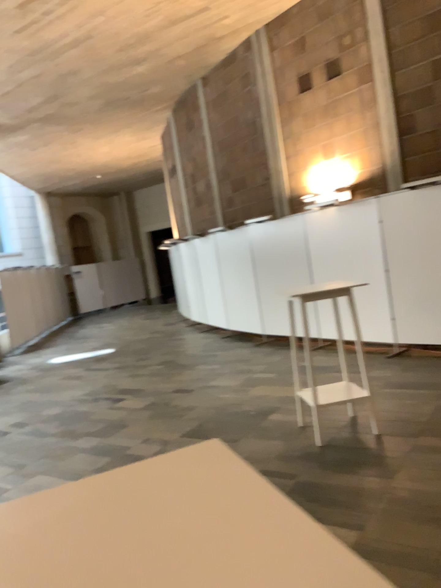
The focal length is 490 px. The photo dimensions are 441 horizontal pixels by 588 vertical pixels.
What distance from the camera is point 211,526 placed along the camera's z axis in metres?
0.73

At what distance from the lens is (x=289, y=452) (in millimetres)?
3672

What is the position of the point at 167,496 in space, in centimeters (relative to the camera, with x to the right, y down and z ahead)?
(-9, 35, 84)

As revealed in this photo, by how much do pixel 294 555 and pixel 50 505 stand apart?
0.47 m

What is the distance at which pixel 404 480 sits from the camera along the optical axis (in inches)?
121

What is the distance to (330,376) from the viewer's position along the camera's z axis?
4.91 m

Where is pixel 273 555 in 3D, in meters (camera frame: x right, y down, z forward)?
(0.07, 0.35, 0.64)

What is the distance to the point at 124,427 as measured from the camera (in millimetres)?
4777

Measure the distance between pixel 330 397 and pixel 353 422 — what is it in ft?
1.28

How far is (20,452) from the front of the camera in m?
4.57

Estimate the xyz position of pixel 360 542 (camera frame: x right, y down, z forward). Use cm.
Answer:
(71, 129, 250)

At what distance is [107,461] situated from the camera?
4.08 metres

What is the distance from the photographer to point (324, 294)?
3850 mm

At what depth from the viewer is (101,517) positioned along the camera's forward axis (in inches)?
31.7
